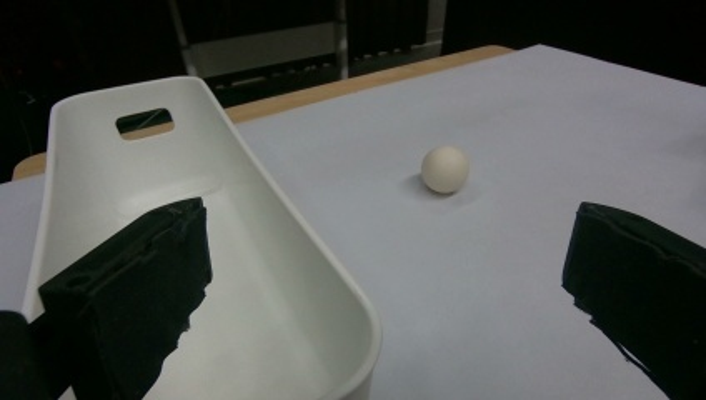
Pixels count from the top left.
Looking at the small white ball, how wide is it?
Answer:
About 0.038 m
